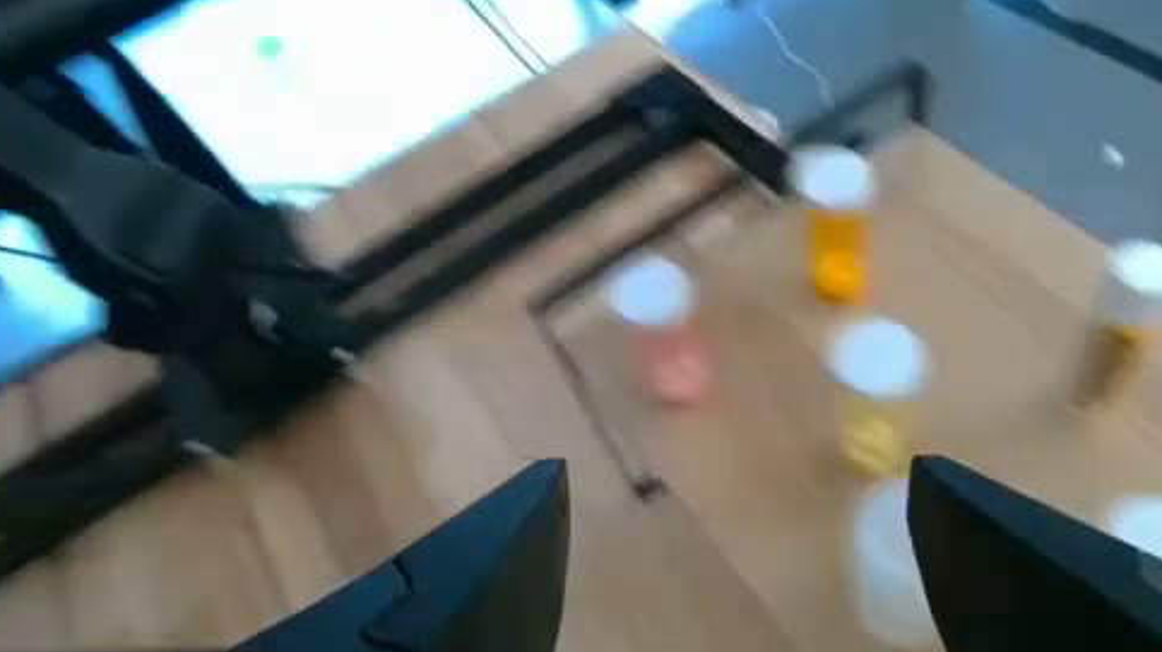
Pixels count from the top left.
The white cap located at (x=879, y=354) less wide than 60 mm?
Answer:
Yes
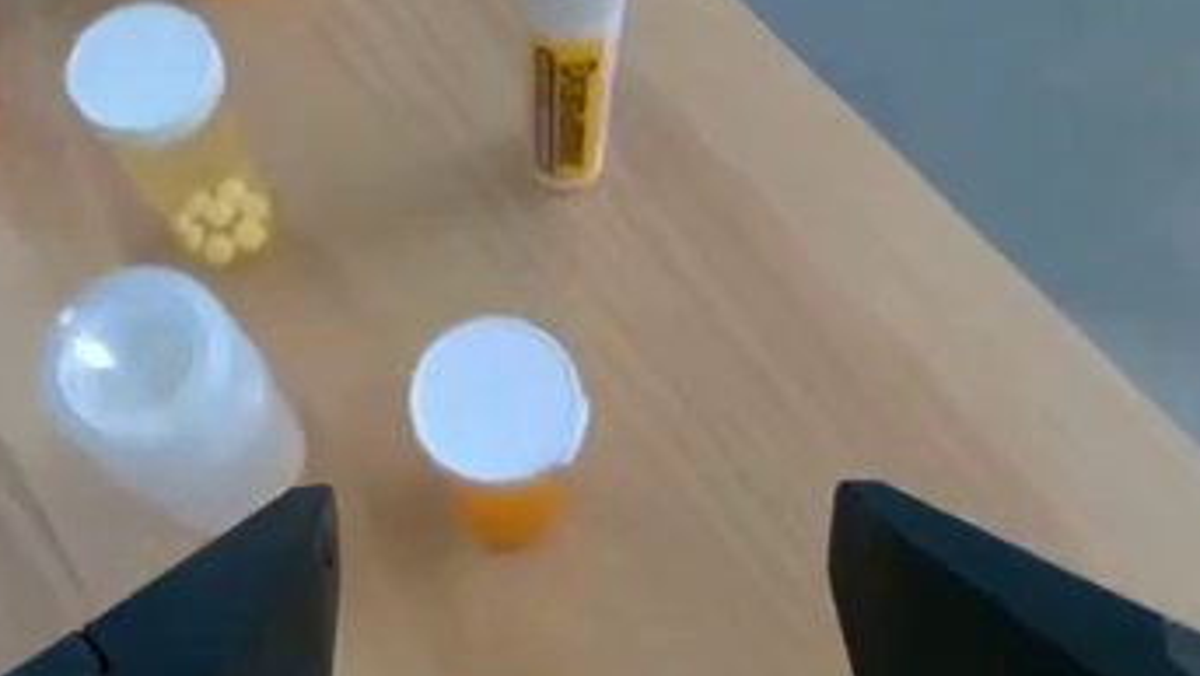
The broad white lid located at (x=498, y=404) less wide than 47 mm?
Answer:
Yes
